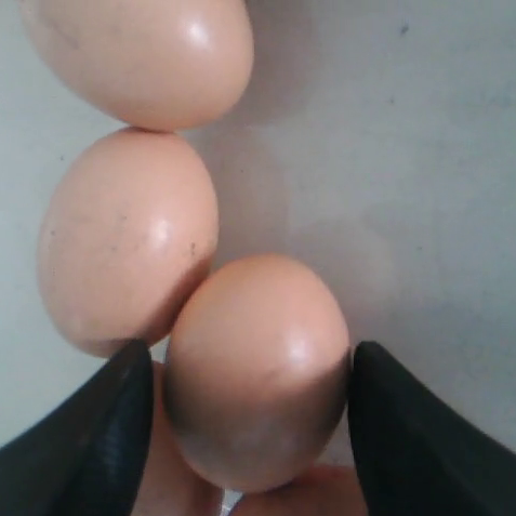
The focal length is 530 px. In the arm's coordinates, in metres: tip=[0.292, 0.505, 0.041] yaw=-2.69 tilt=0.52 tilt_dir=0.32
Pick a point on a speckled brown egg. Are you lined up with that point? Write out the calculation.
Speckled brown egg: at (172, 492)
Going straight down, the gripper lands at: (253, 379)
Gap right in the image ≈ -0.011 m
Gap up in the image ≈ -0.025 m
Image right, in the arm's axes = (cos(yaw), sin(yaw)) = (cos(-2.69), sin(-2.69)) = (-0.900, -0.436)
Image up, in the arm's axes = (-sin(yaw), cos(yaw)) = (0.436, -0.900)
Move = gap right × image right + gap up × image up = -0.011 × (-0.900, -0.436) + (-0.025) × (0.436, -0.900) = (-0.001, 0.027) m
New position = tip + move = (0.292, 0.505) + (-0.001, 0.027) = (0.291, 0.532) m
Distance to move = √((-0.001)² + 0.027²) = 0.027 m
Lined up (within 0.02 m)? 0.027 ≥ 0.02, so no
